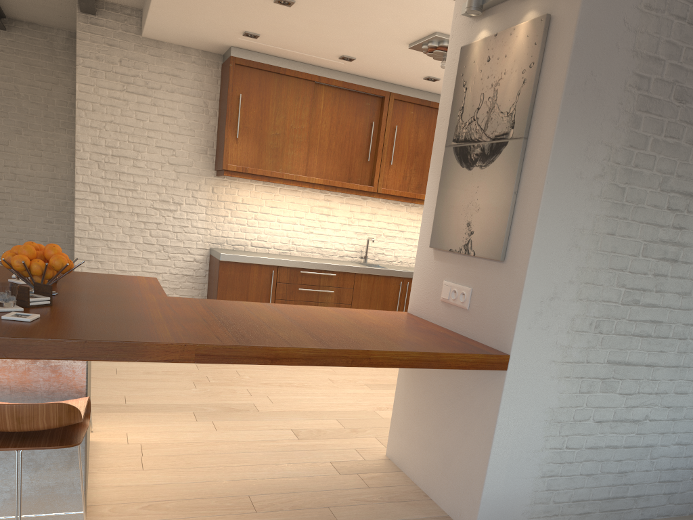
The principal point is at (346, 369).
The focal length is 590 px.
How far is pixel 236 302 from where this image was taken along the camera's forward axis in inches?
121

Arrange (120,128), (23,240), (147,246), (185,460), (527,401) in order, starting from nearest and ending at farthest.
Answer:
1. (527,401)
2. (185,460)
3. (120,128)
4. (147,246)
5. (23,240)

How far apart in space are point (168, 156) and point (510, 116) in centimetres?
432

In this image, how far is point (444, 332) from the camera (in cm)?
297

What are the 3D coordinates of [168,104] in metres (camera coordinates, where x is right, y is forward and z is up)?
(-1.76, 5.83, 2.62)

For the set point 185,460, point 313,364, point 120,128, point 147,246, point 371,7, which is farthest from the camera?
point 147,246

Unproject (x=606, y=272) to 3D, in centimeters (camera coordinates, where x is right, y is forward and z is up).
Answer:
(118, 269, 44)

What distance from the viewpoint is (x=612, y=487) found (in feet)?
10.2

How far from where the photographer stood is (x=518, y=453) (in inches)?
110

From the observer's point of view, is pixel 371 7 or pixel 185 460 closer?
pixel 185 460

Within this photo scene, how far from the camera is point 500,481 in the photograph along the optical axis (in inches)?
111

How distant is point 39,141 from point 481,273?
20.3 feet

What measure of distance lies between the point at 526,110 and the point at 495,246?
58 cm

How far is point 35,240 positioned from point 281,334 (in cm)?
598

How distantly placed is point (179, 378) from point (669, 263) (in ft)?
11.6

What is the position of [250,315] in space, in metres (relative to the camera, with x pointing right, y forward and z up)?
(-0.45, 2.75, 0.25)

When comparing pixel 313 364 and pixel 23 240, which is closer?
pixel 313 364

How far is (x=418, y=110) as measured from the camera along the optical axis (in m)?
6.34

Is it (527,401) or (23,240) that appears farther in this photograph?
(23,240)

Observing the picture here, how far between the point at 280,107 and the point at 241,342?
14.4 feet

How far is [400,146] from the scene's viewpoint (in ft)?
20.9

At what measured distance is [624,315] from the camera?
2805 millimetres

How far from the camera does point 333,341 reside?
95.4 inches
